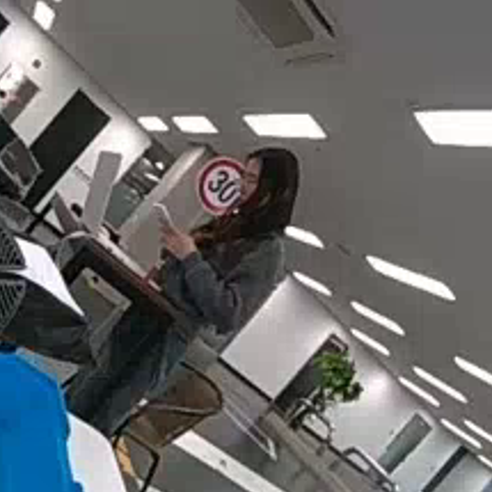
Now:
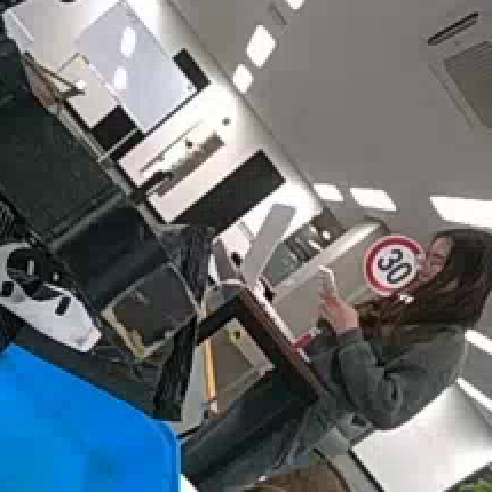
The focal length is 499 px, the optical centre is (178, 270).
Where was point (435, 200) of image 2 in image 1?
[248, 118]
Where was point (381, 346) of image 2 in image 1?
[218, 262]
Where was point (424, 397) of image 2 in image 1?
[257, 297]
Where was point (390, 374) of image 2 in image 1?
[228, 284]
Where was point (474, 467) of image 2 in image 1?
[319, 343]
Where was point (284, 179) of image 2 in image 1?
[109, 117]
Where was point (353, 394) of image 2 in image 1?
[203, 308]
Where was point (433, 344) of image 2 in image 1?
[258, 252]
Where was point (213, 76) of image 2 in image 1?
[11, 15]
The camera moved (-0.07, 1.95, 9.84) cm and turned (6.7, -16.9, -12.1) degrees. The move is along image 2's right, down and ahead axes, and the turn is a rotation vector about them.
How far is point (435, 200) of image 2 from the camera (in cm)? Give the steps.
Same point in image 1: (248, 118)
Lens distortion: small
With the camera's turn undone = (248, 118) rotated by (-6.7, 16.9, 12.1) degrees = (432, 203)
Parallax in x = 432 - 435 = -3 px, too small to triangulate
Depth by eye ≈ 421.8 cm
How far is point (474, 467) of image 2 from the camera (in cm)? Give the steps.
Same point in image 1: (319, 343)
Lens distortion: small
With the camera's turn undone = (319, 343) rotated by (-6.7, 16.9, 12.1) degrees = (475, 469)
Parallax in y = 469 - 467 = 2 px, too small to triangulate
Depth by eye ≈ 583.8 cm
